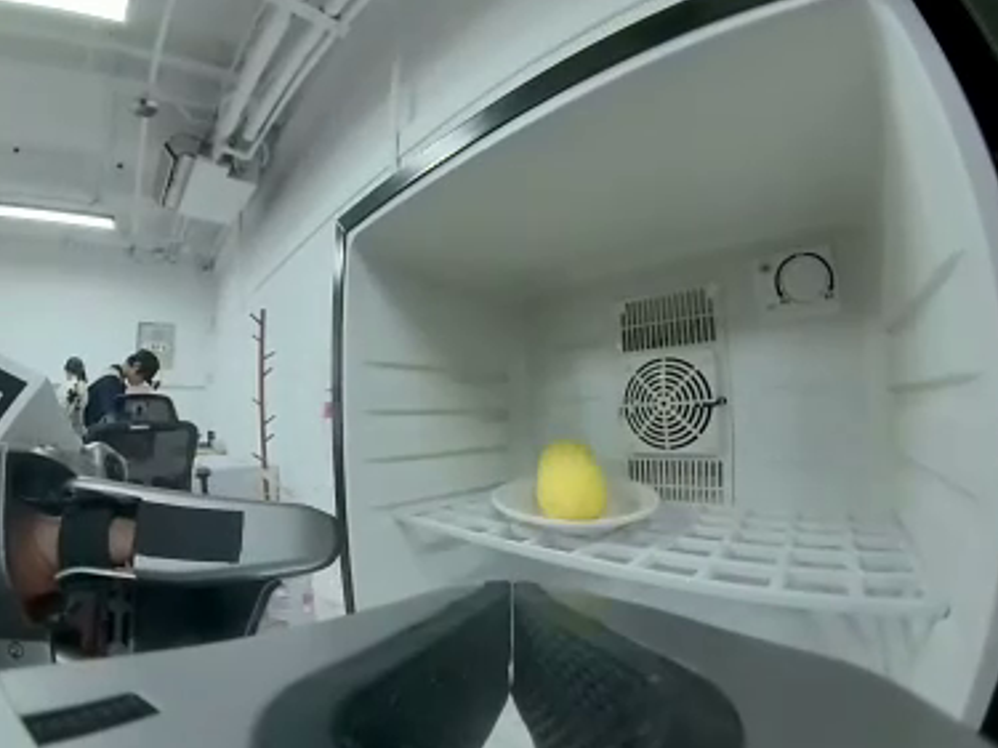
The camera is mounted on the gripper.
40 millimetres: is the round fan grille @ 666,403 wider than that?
Yes
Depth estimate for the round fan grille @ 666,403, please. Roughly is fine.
About 331 millimetres
